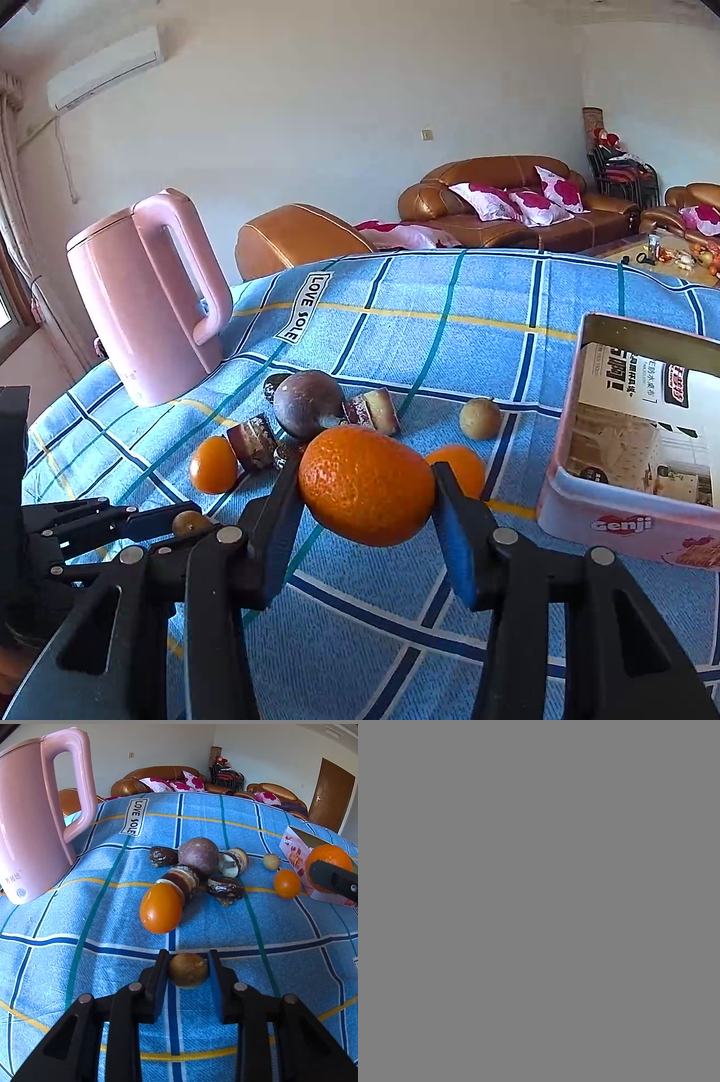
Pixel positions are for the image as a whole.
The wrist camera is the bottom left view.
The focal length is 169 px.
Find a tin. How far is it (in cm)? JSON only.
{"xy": [293, 845], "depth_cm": 22.6}
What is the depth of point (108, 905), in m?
0.155
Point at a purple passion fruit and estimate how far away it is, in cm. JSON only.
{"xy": [199, 856], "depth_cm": 15.9}
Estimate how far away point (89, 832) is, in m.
0.239
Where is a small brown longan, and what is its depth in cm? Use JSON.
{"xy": [188, 973], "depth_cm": 10.0}
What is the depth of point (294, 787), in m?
2.450
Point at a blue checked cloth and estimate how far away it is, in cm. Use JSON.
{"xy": [55, 958], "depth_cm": 10.5}
